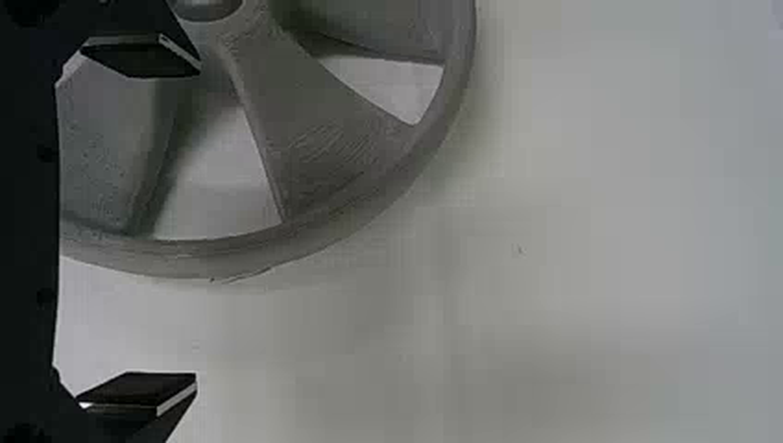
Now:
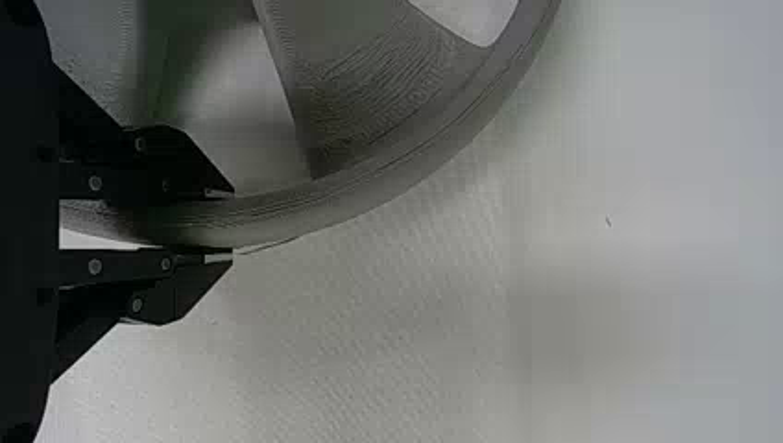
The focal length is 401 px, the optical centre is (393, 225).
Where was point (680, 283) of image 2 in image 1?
[580, 299]
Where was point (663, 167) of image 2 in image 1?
[557, 206]
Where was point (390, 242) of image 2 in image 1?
[340, 277]
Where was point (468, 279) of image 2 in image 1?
[405, 304]
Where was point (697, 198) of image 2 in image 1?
[586, 230]
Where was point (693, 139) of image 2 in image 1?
[578, 184]
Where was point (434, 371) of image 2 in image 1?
[381, 384]
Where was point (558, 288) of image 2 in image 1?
[480, 308]
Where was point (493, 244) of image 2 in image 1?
[425, 274]
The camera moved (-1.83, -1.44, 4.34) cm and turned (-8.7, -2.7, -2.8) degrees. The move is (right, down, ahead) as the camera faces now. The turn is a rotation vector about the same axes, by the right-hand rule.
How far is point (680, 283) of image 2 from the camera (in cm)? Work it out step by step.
In image 1: (580, 299)
Lens distortion: small
Corrected for the turn = (580, 299) rotated by (8.7, 2.7, 2.8) degrees = (597, 248)
Disparity in x = 597 - 680 = -83 px
Pixels from centre = 597 - 393 = 204 px
Depth = (focal length * move right - pixels from centre * move ahead) / disparity = (401 * (-1.83) - 204 * 4.34) / (-83) = (-733.83 - 885.36) / (-83) = -1619.19 / (-83) = 19.5 cm
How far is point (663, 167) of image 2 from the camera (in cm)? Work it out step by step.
In image 1: (557, 206)
Lens distortion: small
Corrected for the turn = (557, 206) rotated by (8.7, 2.7, 2.8) degrees = (585, 152)
Disparity in x = 585 - 663 = -78 px
Pixels from centre = 585 - 393 = 192 px
Depth = (focal length * move right - pixels from centre * move ahead) / disparity = (401 * (-1.83) - 192 * 4.34) / (-78) = (-733.83 - 833.28) / (-78) = -1567.11 / (-78) = 20.1 cm
